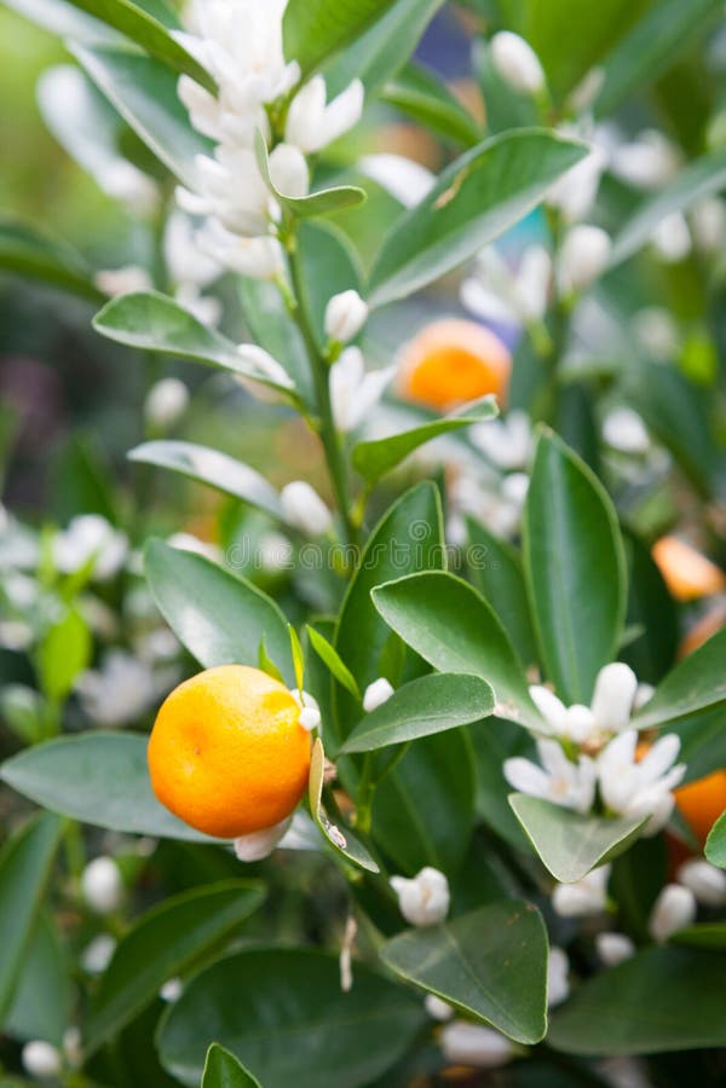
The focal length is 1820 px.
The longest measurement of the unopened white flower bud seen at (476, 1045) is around 1.6cm.
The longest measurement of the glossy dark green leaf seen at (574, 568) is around 5.8cm.
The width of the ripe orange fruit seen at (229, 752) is 3.2cm.
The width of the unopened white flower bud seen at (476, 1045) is 0.9cm.
